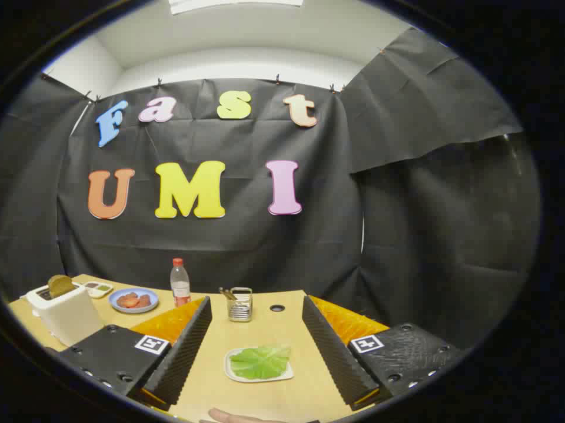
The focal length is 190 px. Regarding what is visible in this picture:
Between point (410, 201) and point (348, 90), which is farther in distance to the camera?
point (348, 90)

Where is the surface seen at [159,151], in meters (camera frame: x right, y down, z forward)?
(-0.631, -0.366, 0.787)

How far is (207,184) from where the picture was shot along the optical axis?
0.861 meters

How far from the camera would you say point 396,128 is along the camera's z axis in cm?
65.1

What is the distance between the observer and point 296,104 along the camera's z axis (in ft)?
3.198

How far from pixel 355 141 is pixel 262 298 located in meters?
1.021

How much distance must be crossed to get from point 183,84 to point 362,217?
1.420 meters

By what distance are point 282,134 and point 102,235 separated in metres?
1.191

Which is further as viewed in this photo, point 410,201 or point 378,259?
point 378,259

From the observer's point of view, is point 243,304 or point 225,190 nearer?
point 243,304

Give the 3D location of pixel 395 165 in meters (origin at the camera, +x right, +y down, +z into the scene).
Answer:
(0.520, -0.241, 0.728)

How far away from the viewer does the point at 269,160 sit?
93.7 cm

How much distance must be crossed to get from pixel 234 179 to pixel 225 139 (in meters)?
0.258

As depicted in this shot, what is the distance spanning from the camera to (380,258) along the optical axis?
791mm

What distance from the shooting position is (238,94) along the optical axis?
900mm

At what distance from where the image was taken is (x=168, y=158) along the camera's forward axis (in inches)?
31.63

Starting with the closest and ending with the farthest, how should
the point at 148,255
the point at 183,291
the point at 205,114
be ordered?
the point at 183,291, the point at 148,255, the point at 205,114

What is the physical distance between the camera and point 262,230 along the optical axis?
2.979 feet

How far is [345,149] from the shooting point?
3.193 feet

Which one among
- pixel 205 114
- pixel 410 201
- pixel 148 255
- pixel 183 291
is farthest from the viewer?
pixel 205 114

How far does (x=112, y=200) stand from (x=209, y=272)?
2.289 feet

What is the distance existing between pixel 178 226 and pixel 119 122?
2.858 feet

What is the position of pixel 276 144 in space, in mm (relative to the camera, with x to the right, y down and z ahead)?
(-23, -409, 948)
